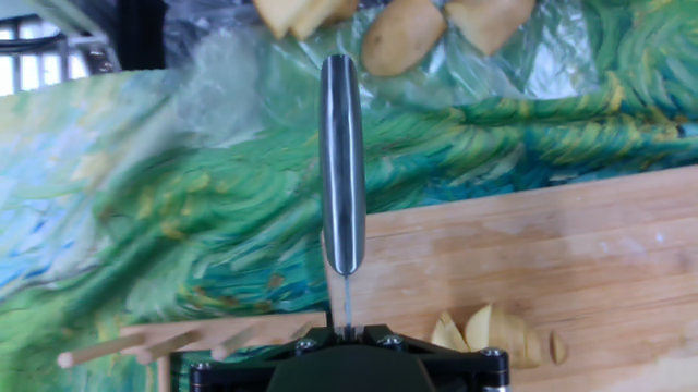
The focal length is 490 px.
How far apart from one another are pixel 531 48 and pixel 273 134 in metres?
0.224

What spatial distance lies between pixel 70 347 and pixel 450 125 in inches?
13.67

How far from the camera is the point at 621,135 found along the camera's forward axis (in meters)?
0.376

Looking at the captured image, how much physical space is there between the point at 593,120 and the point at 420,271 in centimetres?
18.0

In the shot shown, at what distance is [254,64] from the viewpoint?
1.336ft

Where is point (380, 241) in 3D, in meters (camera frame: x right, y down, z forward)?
(0.020, 0.029, 0.378)

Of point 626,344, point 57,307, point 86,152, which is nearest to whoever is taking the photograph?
point 626,344

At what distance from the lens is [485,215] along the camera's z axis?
38.1 centimetres

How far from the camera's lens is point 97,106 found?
1.355 ft

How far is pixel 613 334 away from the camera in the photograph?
13.98 inches

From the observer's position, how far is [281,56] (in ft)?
1.343

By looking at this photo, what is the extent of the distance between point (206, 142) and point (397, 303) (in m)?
0.203

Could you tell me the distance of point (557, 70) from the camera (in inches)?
15.89

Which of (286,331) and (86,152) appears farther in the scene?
(86,152)

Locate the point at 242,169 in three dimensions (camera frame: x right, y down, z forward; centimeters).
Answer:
(-9.2, -2.8, 40.5)

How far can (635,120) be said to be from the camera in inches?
15.10

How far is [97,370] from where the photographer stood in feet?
1.288

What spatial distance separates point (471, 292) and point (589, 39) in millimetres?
230

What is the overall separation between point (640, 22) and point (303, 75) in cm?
28.1

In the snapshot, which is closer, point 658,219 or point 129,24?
point 658,219

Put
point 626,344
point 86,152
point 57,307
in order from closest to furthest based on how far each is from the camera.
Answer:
1. point 626,344
2. point 57,307
3. point 86,152

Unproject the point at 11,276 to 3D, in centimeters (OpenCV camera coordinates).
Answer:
(-27.5, 5.9, 39.6)

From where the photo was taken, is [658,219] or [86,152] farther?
[86,152]
